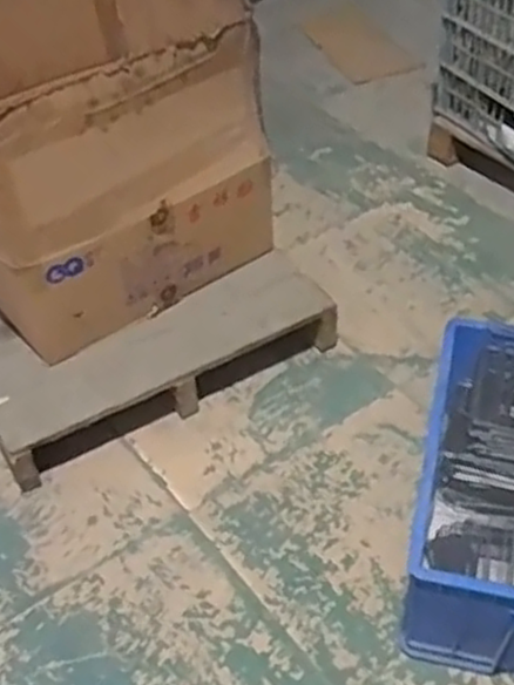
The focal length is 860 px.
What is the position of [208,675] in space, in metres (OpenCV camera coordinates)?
(-0.074, 0.505, 1.284)

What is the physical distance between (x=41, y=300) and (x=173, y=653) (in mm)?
653

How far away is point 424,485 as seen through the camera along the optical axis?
1271mm

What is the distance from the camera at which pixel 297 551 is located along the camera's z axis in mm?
1434

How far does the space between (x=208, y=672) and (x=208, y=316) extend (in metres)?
0.706

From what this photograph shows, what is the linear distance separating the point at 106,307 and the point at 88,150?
30.4 cm

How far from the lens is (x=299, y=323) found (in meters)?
1.742

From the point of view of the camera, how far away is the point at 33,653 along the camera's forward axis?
4.320 feet

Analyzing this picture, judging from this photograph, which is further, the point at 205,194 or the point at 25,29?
the point at 25,29

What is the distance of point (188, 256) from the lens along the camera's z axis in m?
1.693

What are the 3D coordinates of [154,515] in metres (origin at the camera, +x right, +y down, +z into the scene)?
(-0.182, 0.307, 1.506)

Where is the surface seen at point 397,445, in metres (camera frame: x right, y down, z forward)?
(0.263, 0.194, 1.616)

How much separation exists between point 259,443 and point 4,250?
57.8 cm

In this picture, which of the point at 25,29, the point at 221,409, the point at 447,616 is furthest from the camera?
the point at 25,29

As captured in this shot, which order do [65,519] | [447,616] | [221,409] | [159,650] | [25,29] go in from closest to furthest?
[447,616]
[159,650]
[65,519]
[221,409]
[25,29]

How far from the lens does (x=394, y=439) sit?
5.338 feet

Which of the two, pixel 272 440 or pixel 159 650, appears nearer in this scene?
pixel 159 650

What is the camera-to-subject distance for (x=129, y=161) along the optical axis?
1.497 meters

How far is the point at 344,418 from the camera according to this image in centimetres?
165.4

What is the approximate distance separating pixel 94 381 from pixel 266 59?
1385 mm

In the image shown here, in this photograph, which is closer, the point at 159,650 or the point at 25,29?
the point at 159,650

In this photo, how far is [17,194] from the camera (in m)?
1.408

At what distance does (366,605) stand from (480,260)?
923mm
